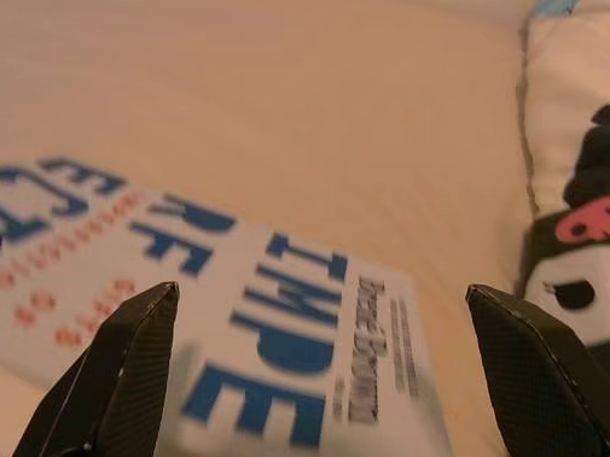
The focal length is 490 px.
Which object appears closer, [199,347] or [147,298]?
[147,298]

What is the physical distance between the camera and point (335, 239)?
279 mm

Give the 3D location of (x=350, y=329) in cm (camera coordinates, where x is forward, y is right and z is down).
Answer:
(20.7, 1.9, 4.3)

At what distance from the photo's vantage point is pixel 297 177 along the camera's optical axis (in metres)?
0.318

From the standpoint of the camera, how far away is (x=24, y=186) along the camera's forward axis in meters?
0.211

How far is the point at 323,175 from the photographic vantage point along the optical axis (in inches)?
12.83

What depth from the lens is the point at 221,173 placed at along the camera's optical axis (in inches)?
12.10

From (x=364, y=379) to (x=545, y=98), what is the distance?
33.9 cm

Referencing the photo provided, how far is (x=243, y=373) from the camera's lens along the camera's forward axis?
0.530ft

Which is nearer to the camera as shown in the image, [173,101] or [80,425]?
[80,425]

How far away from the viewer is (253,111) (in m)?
0.376

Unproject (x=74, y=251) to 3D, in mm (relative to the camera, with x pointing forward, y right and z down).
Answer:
(189, -91, 9)

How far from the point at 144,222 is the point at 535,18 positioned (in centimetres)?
58.0

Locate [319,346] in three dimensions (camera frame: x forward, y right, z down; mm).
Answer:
(187, 5, 46)

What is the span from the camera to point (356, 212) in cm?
30.2

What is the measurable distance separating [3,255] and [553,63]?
474 millimetres

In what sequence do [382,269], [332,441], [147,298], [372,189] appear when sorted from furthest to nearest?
1. [372,189]
2. [382,269]
3. [332,441]
4. [147,298]

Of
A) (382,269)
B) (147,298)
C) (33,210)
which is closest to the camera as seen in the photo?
(147,298)

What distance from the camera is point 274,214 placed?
285 mm

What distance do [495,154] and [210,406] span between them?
319mm

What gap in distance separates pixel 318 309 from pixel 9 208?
0.439 ft

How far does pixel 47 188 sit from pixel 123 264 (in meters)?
0.062

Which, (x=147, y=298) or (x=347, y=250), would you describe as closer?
(x=147, y=298)
